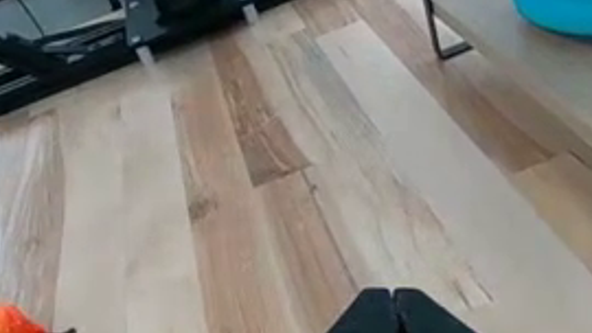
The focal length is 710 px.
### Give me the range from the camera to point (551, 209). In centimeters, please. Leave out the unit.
35.2

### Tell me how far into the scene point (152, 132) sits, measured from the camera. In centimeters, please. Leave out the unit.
56.3

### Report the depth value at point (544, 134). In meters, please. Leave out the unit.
0.402

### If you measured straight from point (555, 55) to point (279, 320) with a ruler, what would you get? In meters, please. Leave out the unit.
0.198

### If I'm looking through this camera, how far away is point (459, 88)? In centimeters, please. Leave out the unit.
47.1

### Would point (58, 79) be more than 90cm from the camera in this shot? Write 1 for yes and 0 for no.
0

